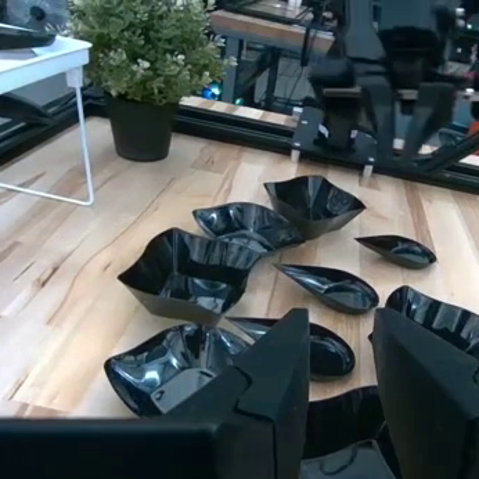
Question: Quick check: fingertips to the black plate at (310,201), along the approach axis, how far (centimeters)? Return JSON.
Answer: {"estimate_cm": 40.6}

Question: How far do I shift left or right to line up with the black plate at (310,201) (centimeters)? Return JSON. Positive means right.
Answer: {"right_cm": -0.3}

